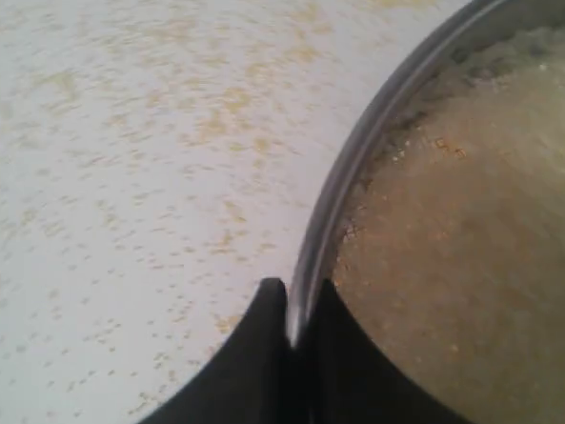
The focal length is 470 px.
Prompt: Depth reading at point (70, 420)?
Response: From the viewpoint of this photo, point (70, 420) is 22.0 cm away.

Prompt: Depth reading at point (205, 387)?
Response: From the viewpoint of this photo, point (205, 387) is 7.3 cm away.

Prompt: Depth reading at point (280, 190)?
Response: From the viewpoint of this photo, point (280, 190) is 24.6 cm away.

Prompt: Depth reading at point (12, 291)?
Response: From the viewpoint of this photo, point (12, 291) is 23.1 cm away.

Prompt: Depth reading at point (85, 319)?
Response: From the viewpoint of this photo, point (85, 319) is 23.0 cm away.

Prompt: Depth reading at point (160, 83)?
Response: From the viewpoint of this photo, point (160, 83) is 25.5 cm away.

